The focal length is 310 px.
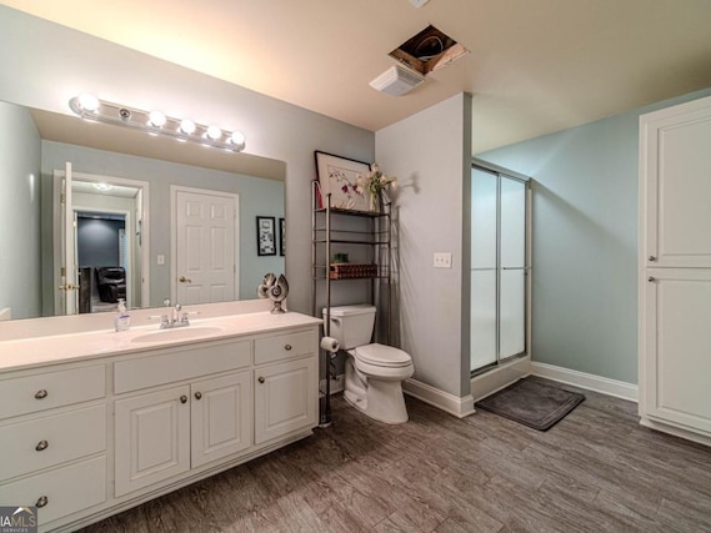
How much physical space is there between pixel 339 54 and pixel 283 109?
0.73m

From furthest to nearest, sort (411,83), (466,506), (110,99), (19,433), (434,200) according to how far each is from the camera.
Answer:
(434,200) → (411,83) → (110,99) → (466,506) → (19,433)

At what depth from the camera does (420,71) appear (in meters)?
2.10

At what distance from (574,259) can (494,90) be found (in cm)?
175

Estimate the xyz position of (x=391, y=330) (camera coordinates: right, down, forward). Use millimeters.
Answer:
(332, 577, 2844)

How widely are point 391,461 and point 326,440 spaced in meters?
0.46

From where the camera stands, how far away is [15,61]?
1.56 meters

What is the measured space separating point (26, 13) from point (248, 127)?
3.76ft

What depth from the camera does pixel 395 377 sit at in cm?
219

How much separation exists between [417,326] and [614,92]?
2.31m

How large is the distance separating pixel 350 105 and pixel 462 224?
1.31 metres

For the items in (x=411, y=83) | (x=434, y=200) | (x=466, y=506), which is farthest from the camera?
(x=434, y=200)

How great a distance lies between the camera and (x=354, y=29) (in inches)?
66.8

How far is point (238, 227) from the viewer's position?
2.21 meters

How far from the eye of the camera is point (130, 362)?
1.42 meters

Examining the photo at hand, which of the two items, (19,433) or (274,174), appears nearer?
(19,433)

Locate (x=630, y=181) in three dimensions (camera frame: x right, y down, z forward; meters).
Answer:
(2.32, -0.72, 2.63)

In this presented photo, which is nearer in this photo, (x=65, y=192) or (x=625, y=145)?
(x=65, y=192)

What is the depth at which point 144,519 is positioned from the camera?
4.65 feet

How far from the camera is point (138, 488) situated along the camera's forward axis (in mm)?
1434

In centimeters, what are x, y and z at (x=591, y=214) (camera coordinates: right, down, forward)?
(215, -48, 283)

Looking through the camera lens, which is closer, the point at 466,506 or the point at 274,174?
the point at 466,506

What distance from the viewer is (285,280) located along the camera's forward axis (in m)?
2.32
